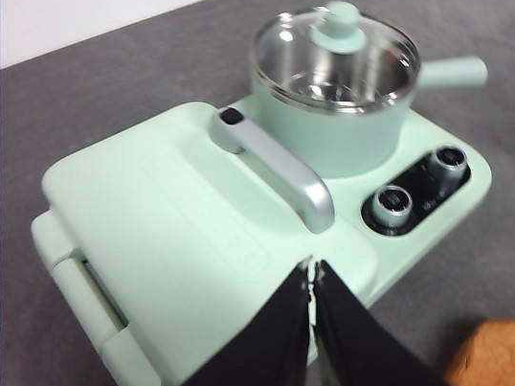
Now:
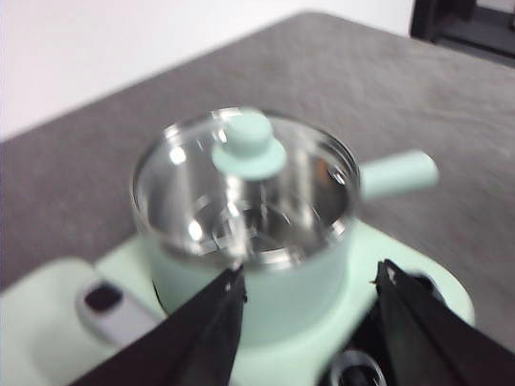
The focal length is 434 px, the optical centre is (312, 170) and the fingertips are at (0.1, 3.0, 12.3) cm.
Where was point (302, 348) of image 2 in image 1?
[356, 180]
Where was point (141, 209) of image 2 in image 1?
[259, 64]
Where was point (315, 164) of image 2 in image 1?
[384, 57]
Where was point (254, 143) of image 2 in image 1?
[345, 25]
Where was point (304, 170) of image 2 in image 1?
[374, 63]
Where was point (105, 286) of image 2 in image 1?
[233, 111]
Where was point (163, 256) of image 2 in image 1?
[271, 98]
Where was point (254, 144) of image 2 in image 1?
[344, 25]
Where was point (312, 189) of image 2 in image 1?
[378, 77]
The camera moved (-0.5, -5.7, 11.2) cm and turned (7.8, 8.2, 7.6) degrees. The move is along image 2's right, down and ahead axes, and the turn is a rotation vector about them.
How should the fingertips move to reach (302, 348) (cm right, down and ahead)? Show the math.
In image 1: (356, 180)
Lens distortion: small
Without the rotation = (356, 180) rotated by (-7.8, -8.2, -7.6) degrees = (299, 238)
Parallax in y = 238 - 348 = -110 px
Pixels from centre = 238 - 170 = 68 px
Depth = (focal length · move down - pixels from centre · move ahead) / parallax = (434 · (-5.7) - 68 · 11.2) / (-110) = (-2473.8 - 761.6) / (-110) = -3235.4 / (-110) = 29.4 cm
Right of the camera = (x - centre x) · depth / focal length = (302 - 312) · 29.4 / 434 = -0.7 cm
Down from the camera = (y - centre y) · depth / focal length = (348 - 170) · 29.4 / 434 = 12.1 cm
Offset = (right, down, depth) - fingertips = (-0.7, 12.1, 29.4) - (0.1, 3.0, 12.3) = (-0.8, 9.1, 17.1) cm
Between the fingers? no
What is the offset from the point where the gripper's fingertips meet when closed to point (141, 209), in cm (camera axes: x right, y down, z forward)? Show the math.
In image 1: (259, 64)
Lens distortion: small
Without the rotation = (259, 64) rotated by (-7.8, -8.2, -7.6) degrees = (187, 135)
Parallax in y = 135 - 209 = -74 px
Pixels from centre = 135 - 170 = -35 px
Depth = (focal length · move down - pixels from centre · move ahead) / parallax = (434 · (-5.7) - (-35) · 11.2) / (-74) = (-2473.8 - (-392)) / (-74) = -2081.8 / (-74) = 28.1 cm
Right of the camera = (x - centre x) · depth / focal length = (141 - 312) · 28.1 / 434 = -11.1 cm
Down from the camera = (y - centre y) · depth / focal length = (209 - 170) · 28.1 / 434 = 2.5 cm
Offset = (right, down, depth) - fingertips = (-11.1, 2.5, 28.1) - (0.1, 3.0, 12.3) = (-11.2, -0.5, 15.8) cm
Between the fingers? no
